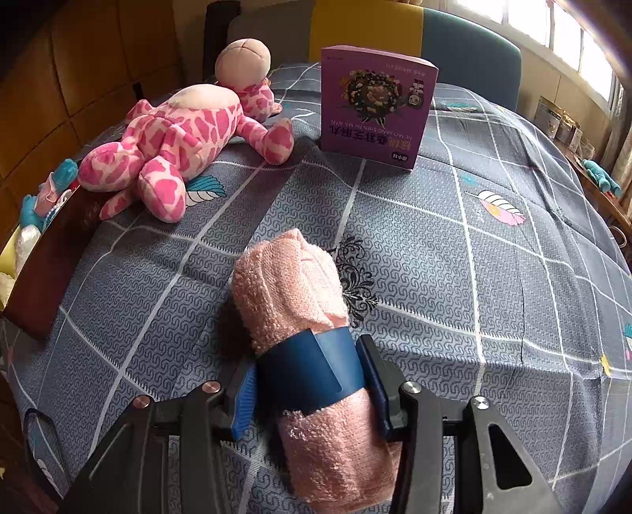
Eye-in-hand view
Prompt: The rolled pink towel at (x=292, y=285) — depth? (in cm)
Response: The depth is 9.9 centimetres.

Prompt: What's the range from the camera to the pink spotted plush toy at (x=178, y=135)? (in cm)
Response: About 15.1 centimetres.

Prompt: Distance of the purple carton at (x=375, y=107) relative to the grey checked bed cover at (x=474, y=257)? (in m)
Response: Somewhere around 0.154 metres.

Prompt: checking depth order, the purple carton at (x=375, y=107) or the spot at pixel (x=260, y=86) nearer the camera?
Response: The purple carton at (x=375, y=107) is nearer.

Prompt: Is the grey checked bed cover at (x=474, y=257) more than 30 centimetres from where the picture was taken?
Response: no

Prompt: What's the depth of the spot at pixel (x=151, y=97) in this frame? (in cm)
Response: 76.5 centimetres.

